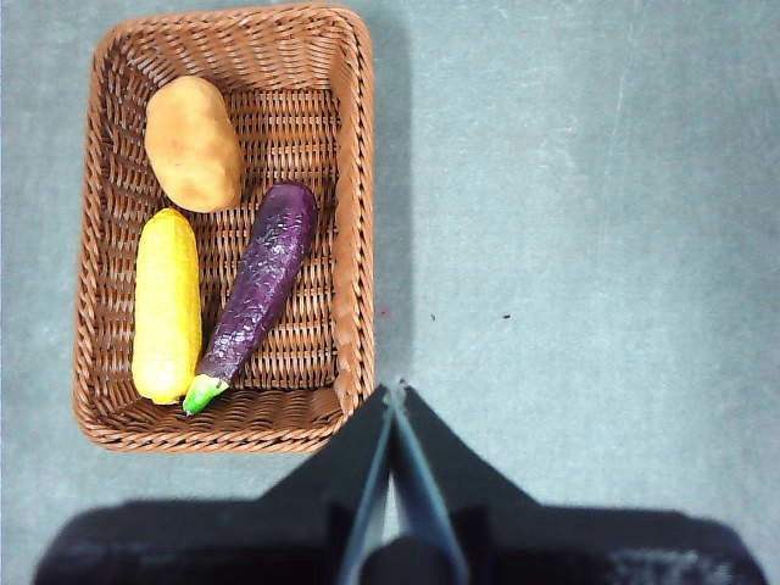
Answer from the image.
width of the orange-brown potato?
About 5.8 centimeters across.
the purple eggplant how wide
Close to 3.4 centimeters.
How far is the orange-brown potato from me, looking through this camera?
The depth is 35.4 centimeters.
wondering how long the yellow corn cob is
around 13.2 centimeters
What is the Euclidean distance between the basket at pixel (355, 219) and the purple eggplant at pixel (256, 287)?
7.9 centimeters
